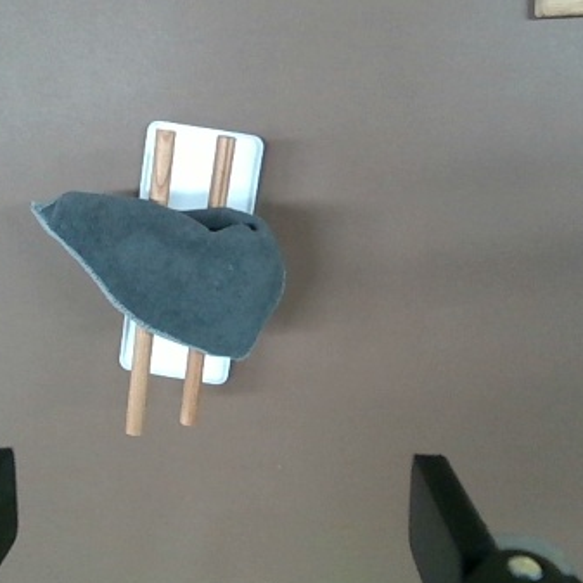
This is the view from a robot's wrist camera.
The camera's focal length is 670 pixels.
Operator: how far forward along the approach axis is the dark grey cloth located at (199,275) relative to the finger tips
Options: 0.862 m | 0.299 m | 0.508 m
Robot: 0.299 m
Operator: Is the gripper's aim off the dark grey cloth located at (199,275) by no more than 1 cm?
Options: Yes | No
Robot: No
